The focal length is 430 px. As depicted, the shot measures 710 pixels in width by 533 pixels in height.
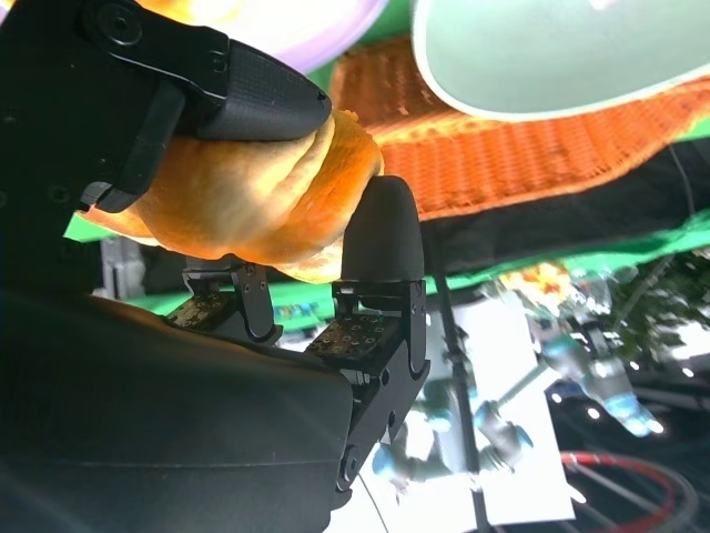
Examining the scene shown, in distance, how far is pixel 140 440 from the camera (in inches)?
2.03

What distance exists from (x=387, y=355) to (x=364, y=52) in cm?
24.2

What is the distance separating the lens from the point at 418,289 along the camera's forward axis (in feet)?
0.384

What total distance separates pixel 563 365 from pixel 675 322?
3.159m

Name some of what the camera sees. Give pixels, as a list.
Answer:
- bread (251, 207)

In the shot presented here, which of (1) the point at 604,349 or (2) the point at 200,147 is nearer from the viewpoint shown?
(2) the point at 200,147

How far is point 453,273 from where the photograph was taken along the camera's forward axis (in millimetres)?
888

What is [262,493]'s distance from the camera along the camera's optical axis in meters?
0.064

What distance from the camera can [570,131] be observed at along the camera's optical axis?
0.412 m

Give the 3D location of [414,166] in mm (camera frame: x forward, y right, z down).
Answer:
(406, 50, -94)

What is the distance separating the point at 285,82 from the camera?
8.4cm

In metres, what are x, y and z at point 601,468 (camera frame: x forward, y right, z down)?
(4.639, 2.616, 2.204)

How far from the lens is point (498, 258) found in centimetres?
88.5

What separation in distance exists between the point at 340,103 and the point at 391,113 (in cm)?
4.4

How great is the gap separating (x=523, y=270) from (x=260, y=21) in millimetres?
838

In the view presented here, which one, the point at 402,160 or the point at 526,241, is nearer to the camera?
the point at 402,160

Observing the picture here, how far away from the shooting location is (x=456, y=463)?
4.925ft

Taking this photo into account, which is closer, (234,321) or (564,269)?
(234,321)
